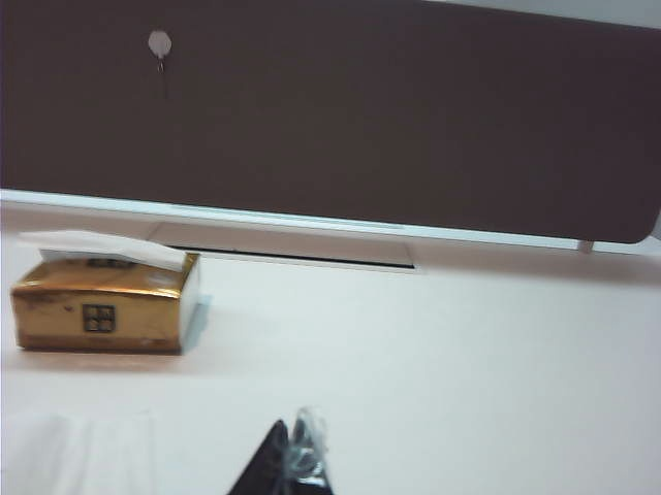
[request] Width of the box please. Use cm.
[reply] 7.9
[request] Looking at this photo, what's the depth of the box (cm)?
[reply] 39.8
